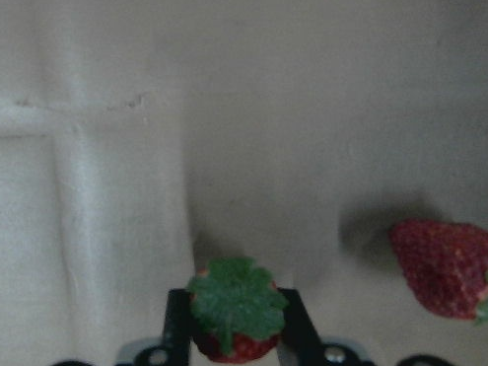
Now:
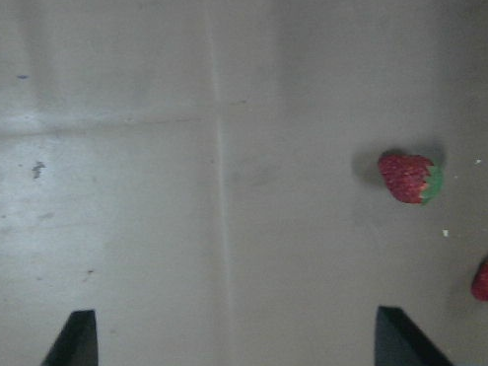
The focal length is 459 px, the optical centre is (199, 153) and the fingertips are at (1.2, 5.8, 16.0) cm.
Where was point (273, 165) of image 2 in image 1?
[191, 228]
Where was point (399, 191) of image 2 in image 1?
[435, 295]
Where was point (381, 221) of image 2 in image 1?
[390, 336]
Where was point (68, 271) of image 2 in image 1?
out of view
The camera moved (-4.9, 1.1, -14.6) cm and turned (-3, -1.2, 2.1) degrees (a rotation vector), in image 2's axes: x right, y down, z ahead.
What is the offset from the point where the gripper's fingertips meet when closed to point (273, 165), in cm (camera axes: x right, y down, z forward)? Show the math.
In image 1: (191, 228)
Lens distortion: small
With the camera's turn undone = (191, 228) rotated by (3, 1.2, -2.1) degrees = (203, 204)
Parallax in x = 203 - 273 = -70 px
Pixels from centre = 203 - 199 = 4 px
Depth = (focal length * move right - pixels from centre * move ahead) / parallax = (459 * (-4.9) - 4 * (-14.6)) / (-70) = (-2249.1 - (-58.4)) / (-70) = -2190.7 / (-70) = 31.3 cm
Right of the camera = (x - centre x) * depth / focal length = (273 - 199) * 31.3 / 459 = 5.0 cm
Down from the camera = (y - centre y) * depth / focal length = (165 - 153) * 31.3 / 459 = 0.8 cm
From the fingertips = (right, down, depth) - fingertips = (5.0, 0.8, 31.3) - (1.2, 5.8, 16.0) = (3.8, -5.0, 15.3) cm
Between the fingers? no
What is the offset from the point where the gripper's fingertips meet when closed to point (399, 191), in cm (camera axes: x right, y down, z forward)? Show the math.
In image 1: (435, 295)
Lens distortion: small
With the camera's turn undone = (435, 295) rotated by (3, 1.2, -2.1) degrees = (448, 262)
Parallax in y = 262 - 191 = 71 px
Pixels from centre = 262 - 153 = 109 px
Depth = (focal length * move down - pixels from centre * move ahead) / parallax = (459 * 1.1 - 109 * (-14.6)) / 71 = (504.9 - (-1591.4)) / 71 = 2096.3 / 71 = 29.5 cm
Right of the camera = (x - centre x) * depth / focal length = (399 - 199) * 29.5 / 459 = 12.9 cm
Down from the camera = (y - centre y) * depth / focal length = (191 - 153) * 29.5 / 459 = 2.4 cm
From the fingertips = (right, down, depth) - fingertips = (12.9, 2.4, 29.5) - (1.2, 5.8, 16.0) = (11.7, -3.4, 13.5) cm
Between the fingers? no
